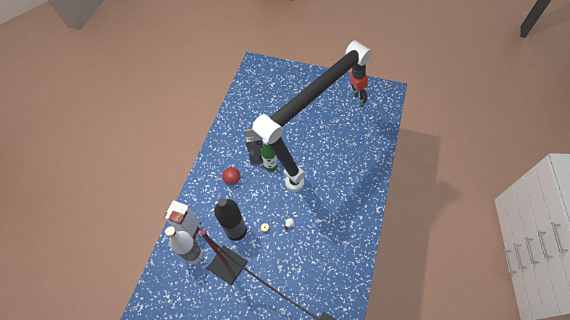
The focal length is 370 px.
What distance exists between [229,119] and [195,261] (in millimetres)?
700

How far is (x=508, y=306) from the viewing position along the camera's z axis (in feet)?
6.29

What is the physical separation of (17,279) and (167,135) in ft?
3.91

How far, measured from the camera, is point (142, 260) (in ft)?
6.94

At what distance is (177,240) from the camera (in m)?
1.26

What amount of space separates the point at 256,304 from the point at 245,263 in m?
0.16

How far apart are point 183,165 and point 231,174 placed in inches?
37.60

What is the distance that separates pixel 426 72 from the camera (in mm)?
2725

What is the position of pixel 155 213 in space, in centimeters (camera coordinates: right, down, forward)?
(-79.8, 32.8, 225.8)

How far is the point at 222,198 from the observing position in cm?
125.3

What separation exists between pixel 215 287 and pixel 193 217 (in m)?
0.28

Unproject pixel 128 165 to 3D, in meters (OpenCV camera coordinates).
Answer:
(-1.033, 0.037, 2.431)

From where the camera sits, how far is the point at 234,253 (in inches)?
57.36

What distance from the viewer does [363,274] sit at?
141.2 centimetres

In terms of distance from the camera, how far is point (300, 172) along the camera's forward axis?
1485mm

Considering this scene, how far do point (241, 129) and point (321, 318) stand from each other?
913mm

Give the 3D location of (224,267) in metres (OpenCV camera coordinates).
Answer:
(-0.239, 0.423, 1.432)

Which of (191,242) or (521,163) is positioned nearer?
(191,242)

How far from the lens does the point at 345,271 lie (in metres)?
1.42
